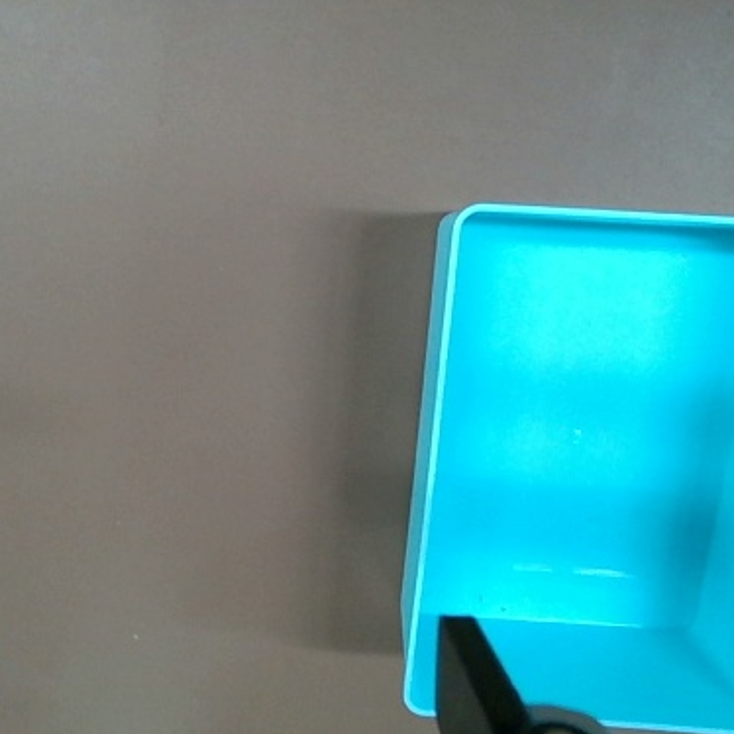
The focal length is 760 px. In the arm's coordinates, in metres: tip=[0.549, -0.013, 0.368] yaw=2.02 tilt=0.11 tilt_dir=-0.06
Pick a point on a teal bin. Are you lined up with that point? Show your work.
Teal bin: pixel (422, 470)
Spot straight below the gripper: (279, 326)
Offset right in the image: about 0.090 m
Offset up in the image: about -0.077 m
Image right, in the arm's axes = (cos(yaw), sin(yaw)) = (cos(2.02), sin(2.02)) = (-0.434, 0.901)
Image up, in the arm's axes = (-sin(yaw), cos(yaw)) = (-0.901, -0.434)
Move = offset right * image right + offset up * image up = 0.090 * (-0.434, 0.901) + (-0.077) * (-0.901, -0.434) = (0.030, 0.115) m
Goal = tip + move = (0.549, -0.013) + (0.030, 0.115) = (0.579, 0.102) m
Distance to move = sqrt(0.030^2 + 0.115^2) = 0.119 m
Lined up (within 0.02 m)? 0.119 >= 0.02, so no
